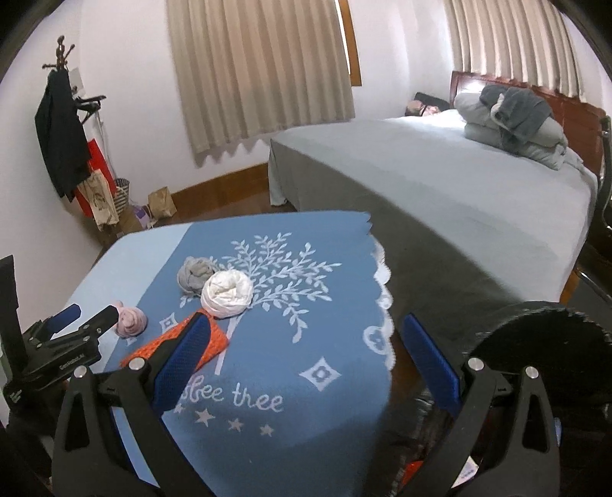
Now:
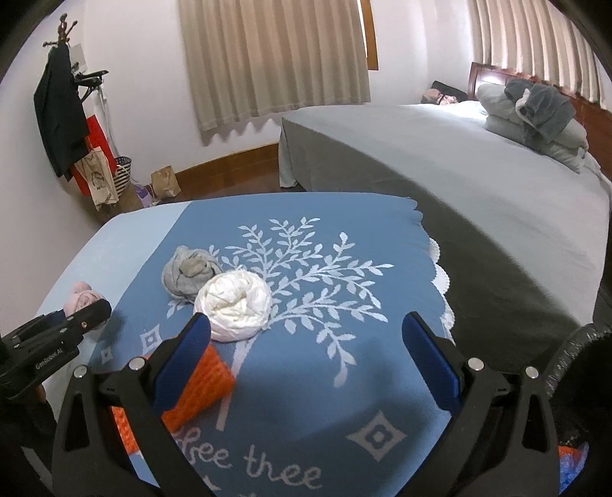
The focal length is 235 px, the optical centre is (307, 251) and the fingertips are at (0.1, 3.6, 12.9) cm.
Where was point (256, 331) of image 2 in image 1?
[243, 309]
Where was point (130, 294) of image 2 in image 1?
[149, 295]
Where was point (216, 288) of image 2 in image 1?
[216, 280]
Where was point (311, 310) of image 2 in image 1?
[280, 296]
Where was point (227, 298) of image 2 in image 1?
[223, 286]
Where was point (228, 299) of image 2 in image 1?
[224, 286]
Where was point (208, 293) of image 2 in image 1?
[211, 283]
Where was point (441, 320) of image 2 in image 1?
[378, 302]
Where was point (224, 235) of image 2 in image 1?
[220, 249]
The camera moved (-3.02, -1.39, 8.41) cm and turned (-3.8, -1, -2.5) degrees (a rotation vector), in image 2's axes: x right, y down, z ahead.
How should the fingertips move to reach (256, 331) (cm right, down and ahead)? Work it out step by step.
In image 1: (243, 309)
Lens distortion: small
With the camera's turn undone = (243, 309) rotated by (3.8, 1, 2.5) degrees = (246, 290)
Disparity in y = 290 - 331 = -41 px
Pixels from centre = 290 - 251 = 39 px
Depth = (focal length * move down - pixels from centre * move ahead) / disparity = (235 * (-1.39) - 39 * 8.41) / (-41) = (-326.65 - 327.99) / (-41) = -654.64 / (-41) = 16.0 cm
Right of the camera ~ -3.7 cm
Down from the camera ~ 5.8 cm
Offset = (right, down, depth) - fingertips = (-3.7, 5.8, 16.0) - (0.1, 3.6, 12.9) = (-3.8, 2.2, 3.1) cm
Would closing now pinch that exact spot? no
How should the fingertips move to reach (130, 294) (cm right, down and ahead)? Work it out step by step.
In image 1: (149, 295)
Lens distortion: too large to triangulate
Depth ~ 20.6 cm
Right of the camera ~ -20.0 cm
Down from the camera ~ 4.9 cm
Offset = (right, down, depth) - fingertips = (-20.0, 4.9, 20.6) - (0.1, 3.6, 12.9) = (-20.1, 1.3, 7.7) cm
Would closing now pinch that exact spot? no
